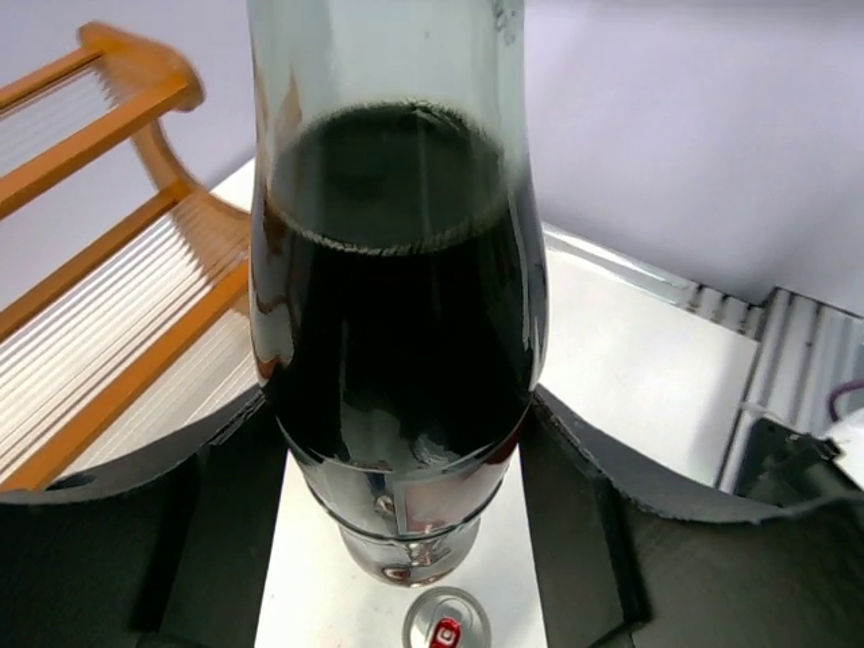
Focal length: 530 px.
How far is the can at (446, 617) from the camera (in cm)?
30.7
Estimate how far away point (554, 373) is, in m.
0.556
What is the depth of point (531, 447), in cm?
12.7
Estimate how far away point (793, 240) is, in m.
0.572
